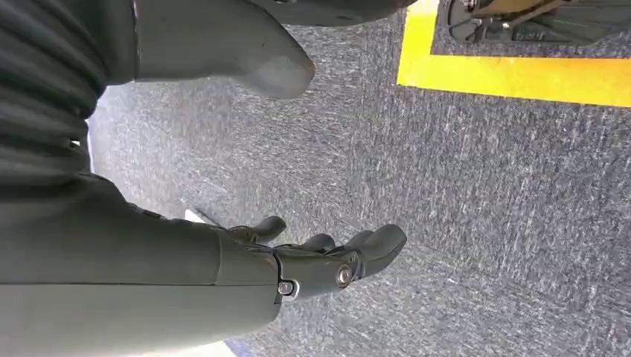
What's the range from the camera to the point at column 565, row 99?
48.4 cm.

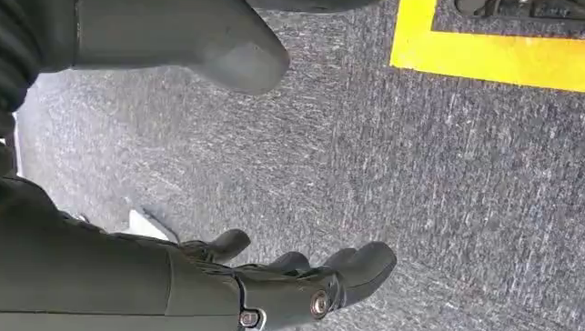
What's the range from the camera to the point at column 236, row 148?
100.5 cm.

